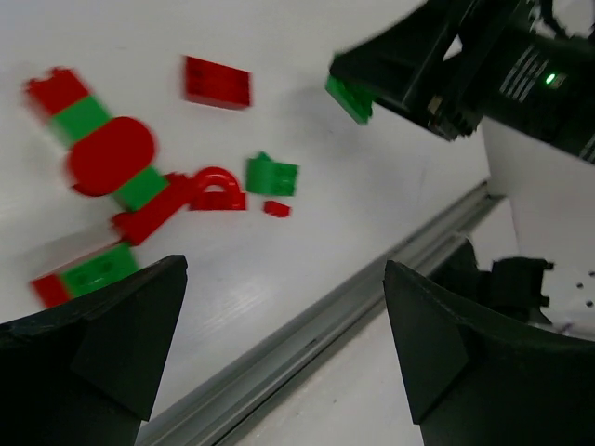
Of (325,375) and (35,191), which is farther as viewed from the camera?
(325,375)

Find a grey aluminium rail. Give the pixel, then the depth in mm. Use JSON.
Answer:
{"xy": [307, 334], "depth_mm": 407}

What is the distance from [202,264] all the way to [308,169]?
0.158 meters

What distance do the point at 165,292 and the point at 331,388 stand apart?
1.089 feet

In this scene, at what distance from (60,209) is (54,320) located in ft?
0.676

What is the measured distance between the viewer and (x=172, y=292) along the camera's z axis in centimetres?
13.6

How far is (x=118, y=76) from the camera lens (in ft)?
0.915

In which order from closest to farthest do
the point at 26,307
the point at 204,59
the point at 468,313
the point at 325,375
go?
1. the point at 468,313
2. the point at 26,307
3. the point at 204,59
4. the point at 325,375

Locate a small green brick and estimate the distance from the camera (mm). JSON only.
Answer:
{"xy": [272, 175], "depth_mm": 343}

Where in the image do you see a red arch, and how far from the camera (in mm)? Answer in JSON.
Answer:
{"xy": [218, 190], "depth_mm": 325}

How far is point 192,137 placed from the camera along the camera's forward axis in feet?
1.039

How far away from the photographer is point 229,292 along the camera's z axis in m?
0.335

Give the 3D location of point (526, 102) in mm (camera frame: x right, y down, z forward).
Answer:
(139, -75, 219)

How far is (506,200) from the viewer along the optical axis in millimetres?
735

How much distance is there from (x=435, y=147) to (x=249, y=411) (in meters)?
0.464

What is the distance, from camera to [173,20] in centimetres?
30.8

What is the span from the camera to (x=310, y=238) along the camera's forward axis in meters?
0.401

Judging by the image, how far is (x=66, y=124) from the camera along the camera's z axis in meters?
0.229

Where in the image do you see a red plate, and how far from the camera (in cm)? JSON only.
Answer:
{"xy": [216, 82], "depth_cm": 31.1}

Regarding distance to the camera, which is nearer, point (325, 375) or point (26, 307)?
point (26, 307)

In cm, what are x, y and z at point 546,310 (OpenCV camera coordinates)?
(30.4, 10.3, 44.1)
